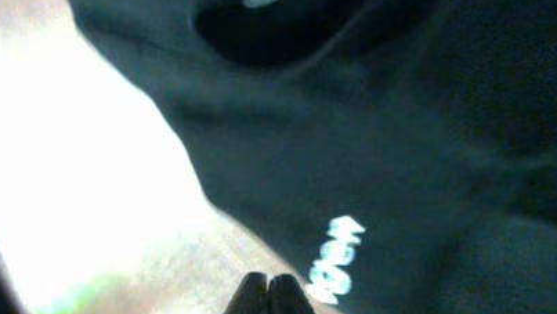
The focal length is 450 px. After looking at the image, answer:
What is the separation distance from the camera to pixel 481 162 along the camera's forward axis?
4.68 inches

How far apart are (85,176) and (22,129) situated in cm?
7.6

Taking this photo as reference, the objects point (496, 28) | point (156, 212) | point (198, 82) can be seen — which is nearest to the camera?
point (496, 28)

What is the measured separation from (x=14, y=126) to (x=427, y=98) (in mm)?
288

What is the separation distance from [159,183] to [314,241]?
0.10 metres

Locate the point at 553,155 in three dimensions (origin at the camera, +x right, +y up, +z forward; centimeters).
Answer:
(6.7, 0.0, 11.0)

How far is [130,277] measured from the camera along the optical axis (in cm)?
24.6

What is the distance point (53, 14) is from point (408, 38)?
0.22m

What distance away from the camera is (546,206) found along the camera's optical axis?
114 mm

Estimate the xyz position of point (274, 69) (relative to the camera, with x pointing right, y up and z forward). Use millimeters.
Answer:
(-1, 27, 137)

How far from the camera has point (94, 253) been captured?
10.39 inches

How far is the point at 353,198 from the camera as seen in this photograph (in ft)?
0.47

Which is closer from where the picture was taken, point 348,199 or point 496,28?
point 496,28

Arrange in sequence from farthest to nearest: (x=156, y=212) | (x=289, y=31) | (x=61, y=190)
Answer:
1. (x=61, y=190)
2. (x=156, y=212)
3. (x=289, y=31)

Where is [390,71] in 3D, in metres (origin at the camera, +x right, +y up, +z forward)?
(0.032, 0.024, 0.126)

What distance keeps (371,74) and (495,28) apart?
3.4cm

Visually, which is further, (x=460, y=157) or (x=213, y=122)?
(x=213, y=122)

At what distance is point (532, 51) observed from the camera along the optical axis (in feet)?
0.35

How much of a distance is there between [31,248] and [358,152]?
0.27 meters

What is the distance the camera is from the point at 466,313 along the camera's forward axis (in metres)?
0.13

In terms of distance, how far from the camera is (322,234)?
0.493 ft

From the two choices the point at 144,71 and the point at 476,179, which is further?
the point at 144,71

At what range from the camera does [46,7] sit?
25.7 cm
